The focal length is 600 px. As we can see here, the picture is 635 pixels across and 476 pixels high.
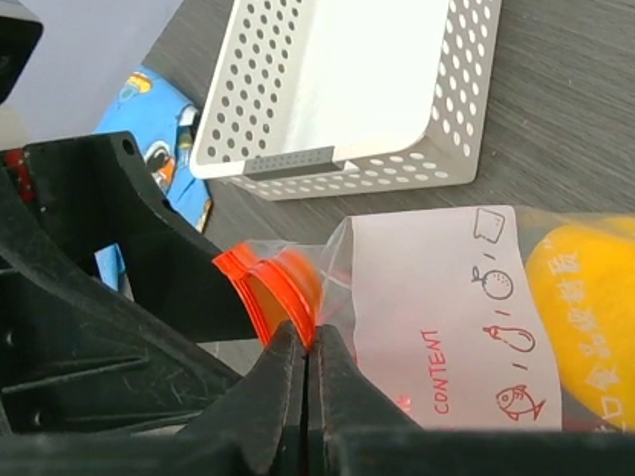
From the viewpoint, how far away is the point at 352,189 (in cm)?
44.7

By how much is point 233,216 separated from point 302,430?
0.467 metres

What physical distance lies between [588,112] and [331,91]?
220mm

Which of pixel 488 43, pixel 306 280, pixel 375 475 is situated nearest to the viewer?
pixel 375 475

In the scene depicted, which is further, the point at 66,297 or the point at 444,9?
the point at 444,9

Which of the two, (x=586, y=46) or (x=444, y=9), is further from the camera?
(x=586, y=46)

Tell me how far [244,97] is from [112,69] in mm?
384

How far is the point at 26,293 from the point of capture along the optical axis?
19.2 centimetres

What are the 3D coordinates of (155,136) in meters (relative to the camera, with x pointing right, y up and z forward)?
(-0.167, 0.104, 0.622)

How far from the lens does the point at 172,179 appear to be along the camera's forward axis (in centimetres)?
60.8

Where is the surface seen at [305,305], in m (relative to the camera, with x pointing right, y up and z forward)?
(-0.003, -0.015, 0.132)

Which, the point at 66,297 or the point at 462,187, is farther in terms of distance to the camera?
the point at 462,187

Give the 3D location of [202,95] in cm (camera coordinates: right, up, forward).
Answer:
(-12.3, 15.2, 65.0)

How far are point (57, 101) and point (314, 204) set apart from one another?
481mm

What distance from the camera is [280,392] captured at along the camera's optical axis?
0.095m

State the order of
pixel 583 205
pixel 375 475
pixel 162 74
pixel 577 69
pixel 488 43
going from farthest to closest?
pixel 162 74 > pixel 488 43 > pixel 577 69 > pixel 583 205 > pixel 375 475

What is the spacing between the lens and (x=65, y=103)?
0.797m

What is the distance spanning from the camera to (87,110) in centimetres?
81.7

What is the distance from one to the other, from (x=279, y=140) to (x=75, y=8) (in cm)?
39.3

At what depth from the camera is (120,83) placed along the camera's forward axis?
820 mm

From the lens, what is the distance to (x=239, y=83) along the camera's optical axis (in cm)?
50.0

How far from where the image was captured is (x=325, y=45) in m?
0.543

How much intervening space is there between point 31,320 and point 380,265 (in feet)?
0.390
